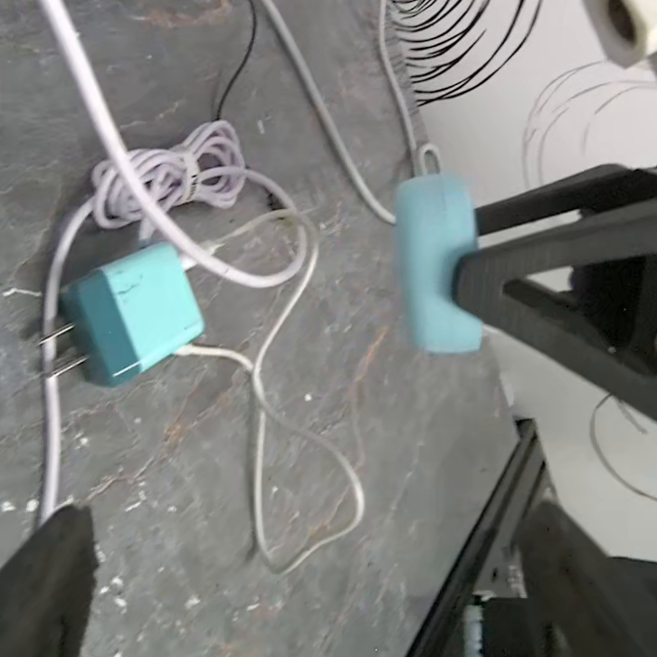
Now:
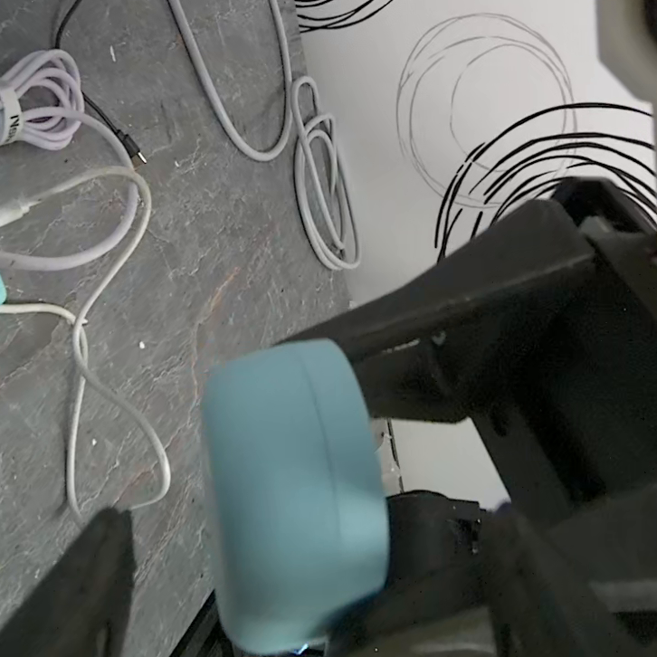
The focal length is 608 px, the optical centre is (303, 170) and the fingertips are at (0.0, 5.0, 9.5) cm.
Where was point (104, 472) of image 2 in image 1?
[286, 521]
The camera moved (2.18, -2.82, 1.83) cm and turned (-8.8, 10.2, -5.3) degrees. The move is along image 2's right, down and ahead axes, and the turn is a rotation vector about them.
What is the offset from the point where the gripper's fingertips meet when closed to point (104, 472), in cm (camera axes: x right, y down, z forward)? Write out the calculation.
Same point in image 1: (286, 521)
Lens distortion: small
With the camera's turn undone = (286, 521) rotated by (8.8, -10.2, 5.3) degrees = (154, 405)
Parallax in y = 405 − 472 = -67 px
Pixels from centre = 405 − 170 = 235 px
Depth = (focal length × move down − pixels from centre × move ahead) / parallax = (608 × (-2.82) − 235 × 1.83) / (-67) = (-1714.56 − 430.05) / (-67) = -2144.61 / (-67) = 32.0 cm
Right of the camera ≈ -10.4 cm
Down from the camera ≈ 14.9 cm
Offset = (right, down, depth) − fingertips = (-10.4, 14.9, 32.0) − (0.0, 5.0, 9.5) = (-10.4, 9.9, 22.5) cm
Would closing now pinch that exact spot? no
